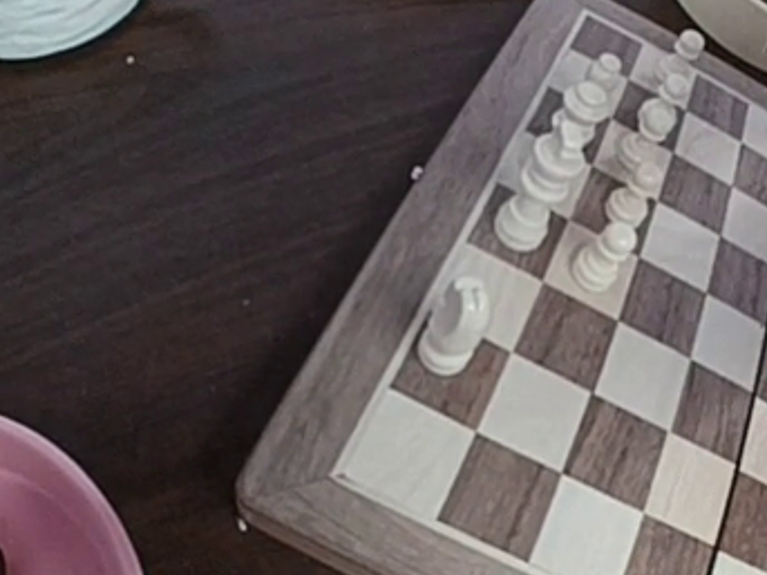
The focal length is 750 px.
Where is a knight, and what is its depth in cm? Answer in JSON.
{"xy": [452, 325], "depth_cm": 20.9}
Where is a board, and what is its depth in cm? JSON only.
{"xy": [385, 296], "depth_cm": 24.1}
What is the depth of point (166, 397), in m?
0.23
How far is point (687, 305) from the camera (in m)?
0.27
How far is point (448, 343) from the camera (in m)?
0.22
